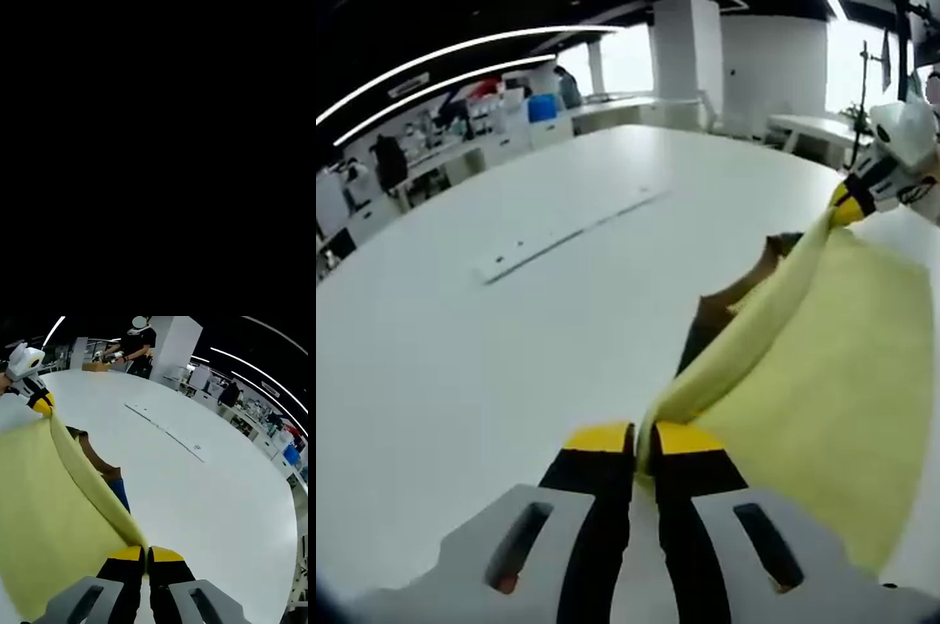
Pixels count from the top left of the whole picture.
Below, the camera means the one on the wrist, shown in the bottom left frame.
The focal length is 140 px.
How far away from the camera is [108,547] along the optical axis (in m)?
0.108

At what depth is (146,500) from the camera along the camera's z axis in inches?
6.65

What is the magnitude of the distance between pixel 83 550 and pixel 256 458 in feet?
2.058

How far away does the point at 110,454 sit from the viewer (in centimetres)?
20.8

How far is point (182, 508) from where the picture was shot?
0.581ft

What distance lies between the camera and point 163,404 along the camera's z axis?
0.487 metres

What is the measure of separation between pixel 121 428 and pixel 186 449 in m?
0.146

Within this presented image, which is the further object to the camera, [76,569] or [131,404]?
[131,404]

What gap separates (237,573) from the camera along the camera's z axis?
121 millimetres

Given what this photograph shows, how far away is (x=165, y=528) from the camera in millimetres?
149

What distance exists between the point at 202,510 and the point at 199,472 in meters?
0.082

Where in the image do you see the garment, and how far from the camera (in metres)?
(42, 508), 0.100 metres

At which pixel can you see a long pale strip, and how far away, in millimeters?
(165, 431), 317 millimeters

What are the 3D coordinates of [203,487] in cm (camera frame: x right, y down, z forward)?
(8.4, 2.8, 21.9)

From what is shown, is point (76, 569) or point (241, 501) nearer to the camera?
point (76, 569)

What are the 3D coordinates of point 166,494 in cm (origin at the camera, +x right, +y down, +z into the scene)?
(1.8, 3.3, 18.6)

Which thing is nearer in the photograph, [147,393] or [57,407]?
[57,407]

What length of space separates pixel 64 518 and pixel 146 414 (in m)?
0.334

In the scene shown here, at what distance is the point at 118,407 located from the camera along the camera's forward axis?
1.163ft
